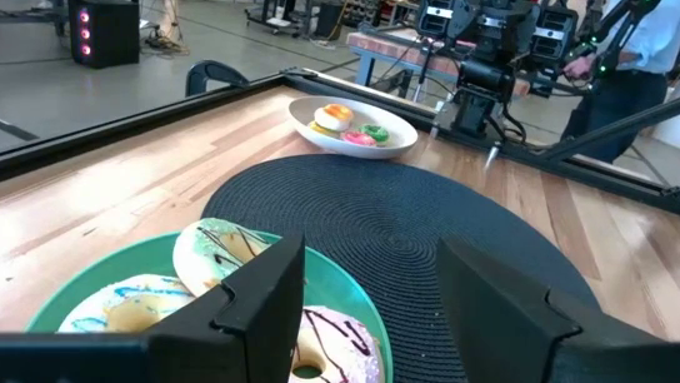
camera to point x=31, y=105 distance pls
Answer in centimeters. 223.1 cm.
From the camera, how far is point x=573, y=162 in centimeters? 71.4 cm.
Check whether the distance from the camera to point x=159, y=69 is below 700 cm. Yep.
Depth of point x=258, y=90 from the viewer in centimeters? 73.6 cm.
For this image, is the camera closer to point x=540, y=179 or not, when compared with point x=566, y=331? Nope.
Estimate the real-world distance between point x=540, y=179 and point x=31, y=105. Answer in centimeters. 261.6 cm.
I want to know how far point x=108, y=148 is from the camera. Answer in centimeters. 44.6 cm.
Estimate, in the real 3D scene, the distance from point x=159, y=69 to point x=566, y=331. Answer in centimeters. 360.9 cm.
